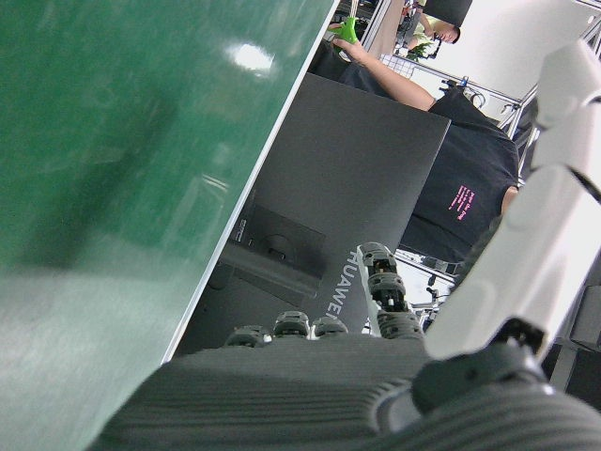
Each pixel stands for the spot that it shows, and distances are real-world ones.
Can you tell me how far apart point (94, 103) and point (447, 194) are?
1337 millimetres

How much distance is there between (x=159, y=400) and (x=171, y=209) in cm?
12.4

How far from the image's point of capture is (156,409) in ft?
0.261

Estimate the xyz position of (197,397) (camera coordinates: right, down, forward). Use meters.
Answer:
(-0.019, 0.031, 0.081)

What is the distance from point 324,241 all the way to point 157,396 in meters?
0.567

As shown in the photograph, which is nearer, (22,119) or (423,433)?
(423,433)

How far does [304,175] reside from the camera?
0.647m

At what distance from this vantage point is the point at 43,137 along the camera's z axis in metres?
0.109

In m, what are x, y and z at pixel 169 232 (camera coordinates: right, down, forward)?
(-0.061, 0.002, 0.202)

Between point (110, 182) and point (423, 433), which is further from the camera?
point (110, 182)

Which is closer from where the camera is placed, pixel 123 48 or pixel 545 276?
pixel 545 276

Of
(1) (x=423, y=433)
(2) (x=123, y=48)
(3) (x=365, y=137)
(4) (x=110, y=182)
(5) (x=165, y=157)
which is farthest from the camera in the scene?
(3) (x=365, y=137)

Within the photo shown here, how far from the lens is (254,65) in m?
0.218

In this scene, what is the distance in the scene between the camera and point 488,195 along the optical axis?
1.358m

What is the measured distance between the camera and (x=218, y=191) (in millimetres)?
241

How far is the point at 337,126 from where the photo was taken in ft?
2.048

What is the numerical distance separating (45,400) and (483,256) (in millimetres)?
159

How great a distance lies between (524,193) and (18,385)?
0.513 feet

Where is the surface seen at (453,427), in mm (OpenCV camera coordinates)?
(22, 29, 63)

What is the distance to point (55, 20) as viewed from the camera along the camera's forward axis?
9.9 cm

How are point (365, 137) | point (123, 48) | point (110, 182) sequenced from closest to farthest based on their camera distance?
point (123, 48) → point (110, 182) → point (365, 137)

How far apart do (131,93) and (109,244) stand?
5.6 cm

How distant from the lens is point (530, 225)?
78mm
